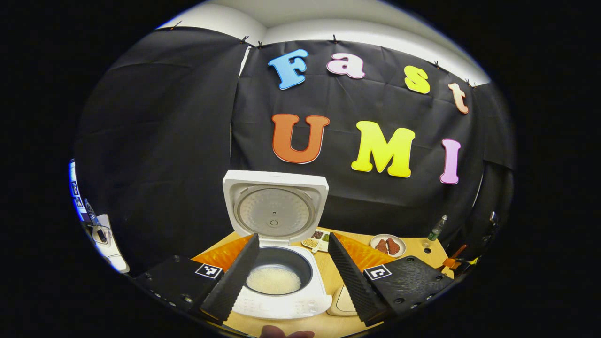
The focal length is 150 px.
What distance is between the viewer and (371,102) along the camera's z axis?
24.51 inches

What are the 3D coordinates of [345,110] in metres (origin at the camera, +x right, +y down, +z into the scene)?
(0.231, -0.348, 0.673)

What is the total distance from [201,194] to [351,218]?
0.827m

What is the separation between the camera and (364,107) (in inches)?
25.26

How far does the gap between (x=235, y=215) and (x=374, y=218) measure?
0.704 meters

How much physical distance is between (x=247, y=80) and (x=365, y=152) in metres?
0.837

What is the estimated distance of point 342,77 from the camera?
2.052ft

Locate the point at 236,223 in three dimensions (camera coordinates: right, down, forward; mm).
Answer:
(-156, 146, 327)

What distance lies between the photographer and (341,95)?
25.88 inches

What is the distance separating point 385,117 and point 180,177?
3.531ft

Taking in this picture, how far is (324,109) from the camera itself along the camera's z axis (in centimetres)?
69.7

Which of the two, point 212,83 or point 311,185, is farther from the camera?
point 212,83

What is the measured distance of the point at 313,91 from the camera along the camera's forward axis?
0.689 metres

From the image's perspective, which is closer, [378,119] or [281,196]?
[281,196]

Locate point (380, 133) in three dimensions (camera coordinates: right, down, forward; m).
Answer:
(0.402, -0.214, 0.648)

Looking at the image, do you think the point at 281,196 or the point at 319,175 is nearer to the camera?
the point at 281,196

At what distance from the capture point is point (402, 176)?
0.646m

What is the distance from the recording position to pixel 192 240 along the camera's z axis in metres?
0.624

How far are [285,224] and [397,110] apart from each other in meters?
0.773

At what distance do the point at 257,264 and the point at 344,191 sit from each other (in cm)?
55.8

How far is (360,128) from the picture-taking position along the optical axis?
67.1 cm
